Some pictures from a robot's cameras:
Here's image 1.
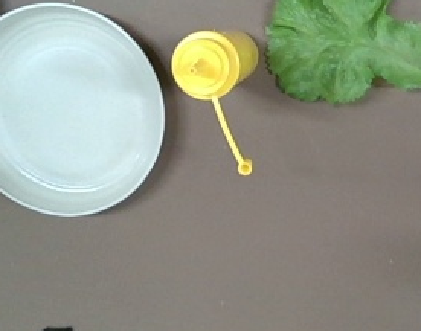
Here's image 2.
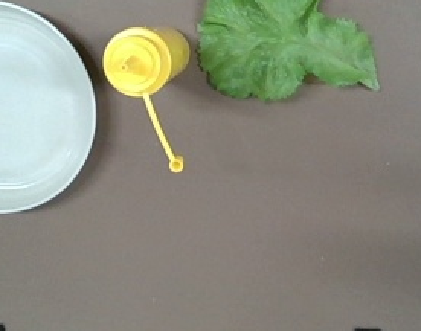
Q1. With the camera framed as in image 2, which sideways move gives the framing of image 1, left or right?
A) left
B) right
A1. A) left

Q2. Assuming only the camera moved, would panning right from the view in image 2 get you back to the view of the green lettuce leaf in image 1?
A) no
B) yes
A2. A) no

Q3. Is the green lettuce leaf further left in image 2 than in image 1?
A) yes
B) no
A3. A) yes

